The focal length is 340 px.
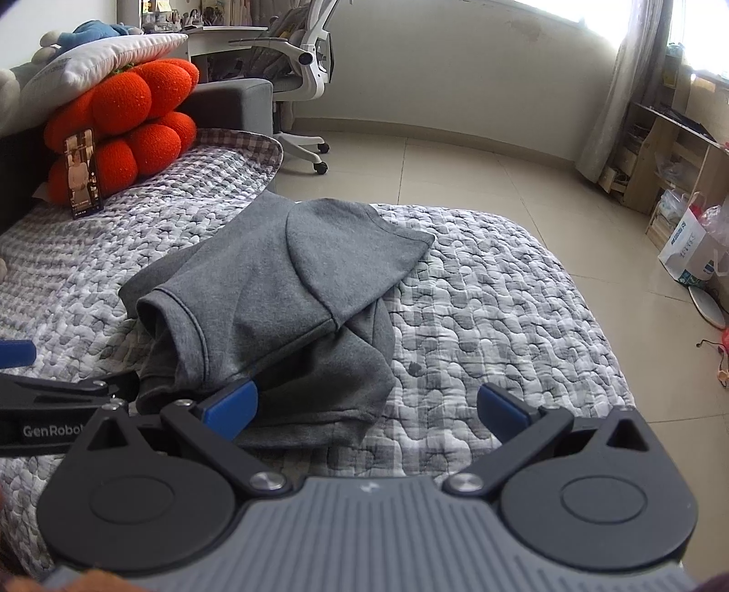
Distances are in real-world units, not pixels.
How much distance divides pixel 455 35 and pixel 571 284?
1902 millimetres

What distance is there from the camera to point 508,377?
229 mm

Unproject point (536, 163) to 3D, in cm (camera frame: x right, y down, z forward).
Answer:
(108.6, -88.5, 184.0)

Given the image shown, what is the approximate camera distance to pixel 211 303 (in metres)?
0.17

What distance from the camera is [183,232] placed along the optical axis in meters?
0.34

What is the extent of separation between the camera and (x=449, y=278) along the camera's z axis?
306mm

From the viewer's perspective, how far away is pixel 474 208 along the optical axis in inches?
50.36

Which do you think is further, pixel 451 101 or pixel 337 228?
pixel 451 101

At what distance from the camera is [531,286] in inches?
12.41

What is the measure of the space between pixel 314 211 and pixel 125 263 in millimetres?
216

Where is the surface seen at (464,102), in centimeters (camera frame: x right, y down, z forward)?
(59.4, -120.5, 172.5)

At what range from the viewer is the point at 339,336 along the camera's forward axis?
0.684ft

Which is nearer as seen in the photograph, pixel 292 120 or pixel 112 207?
pixel 112 207

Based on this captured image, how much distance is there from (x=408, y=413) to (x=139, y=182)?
607mm

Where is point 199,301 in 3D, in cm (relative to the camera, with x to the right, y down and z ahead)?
(-9.3, 0.0, 17.4)

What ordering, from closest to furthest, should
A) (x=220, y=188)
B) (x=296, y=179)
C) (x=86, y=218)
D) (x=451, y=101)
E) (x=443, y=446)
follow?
(x=443, y=446) < (x=86, y=218) < (x=220, y=188) < (x=296, y=179) < (x=451, y=101)

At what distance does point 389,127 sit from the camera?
1.90 m

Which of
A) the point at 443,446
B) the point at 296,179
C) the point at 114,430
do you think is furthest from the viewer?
the point at 296,179

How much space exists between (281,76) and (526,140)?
1.53 metres

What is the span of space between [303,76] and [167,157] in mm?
806

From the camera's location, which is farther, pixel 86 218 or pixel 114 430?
pixel 86 218

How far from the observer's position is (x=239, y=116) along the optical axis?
621 mm

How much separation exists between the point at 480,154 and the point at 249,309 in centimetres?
200.1
